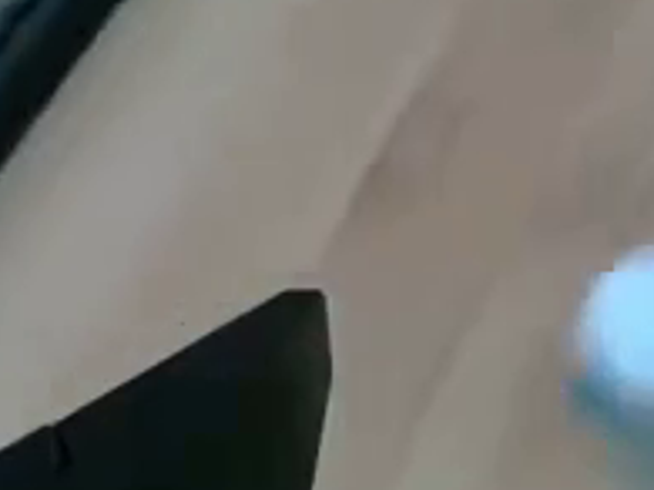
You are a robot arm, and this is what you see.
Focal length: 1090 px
Operator: What's the z-distance of the spot at (632, 370) from the camera?
a: 34.9 cm b: 74.4 cm c: 7.6 cm d: 16.3 cm
Robot: d: 16.3 cm
Operator: Guess how far the spot at (360, 176) is from the lens.
a: 18.4 cm b: 30.6 cm
Robot: b: 30.6 cm
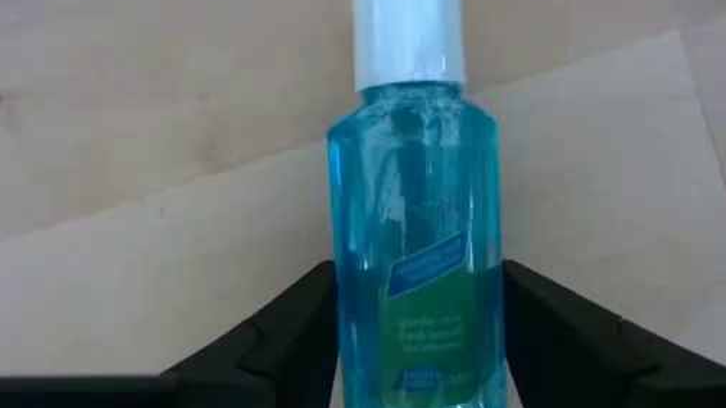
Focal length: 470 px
Operator: What's the z-distance of the spot at (526, 270) from the camera?
a: 1.3 cm b: 2.5 cm c: 5.0 cm d: 9.7 cm
Robot: d: 9.7 cm
Operator: Guess how far the spot at (651, 389) is from the lens.
a: 5.4 cm b: 0.8 cm c: 1.5 cm d: 2.8 cm
Robot: a: 5.4 cm
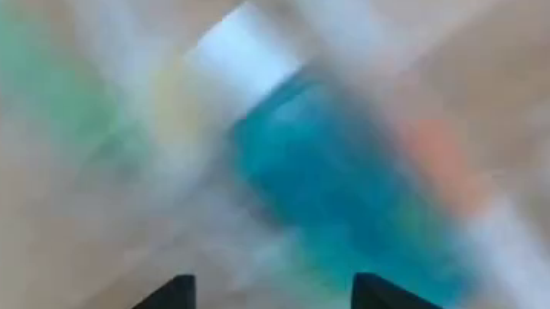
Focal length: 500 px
Operator: What's the z-distance of the spot at (229, 32) from the camera?
a: 6.5 cm b: 3.0 cm c: 13.8 cm
Robot: c: 13.8 cm
Operator: Guess how far the spot at (296, 251) is from the lens.
a: 22.0 cm b: 13.6 cm
Robot: b: 13.6 cm
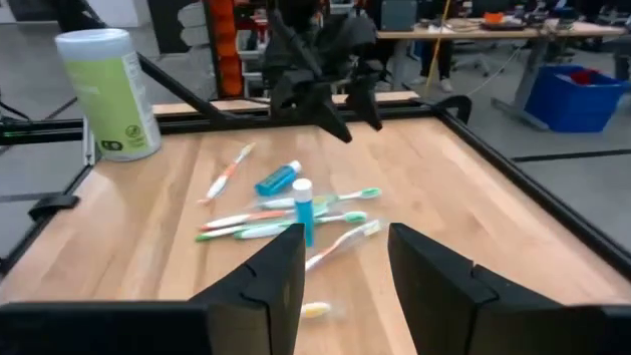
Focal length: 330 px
Operator: What's the z-distance of the spot at (603, 91) from the camera?
a: 143.5 cm b: 238.3 cm
Robot: b: 238.3 cm
Operator: Guess how far the spot at (615, 155) is from the lens.
a: 224.5 cm b: 70.7 cm c: 103.9 cm d: 152.7 cm
Robot: a: 224.5 cm
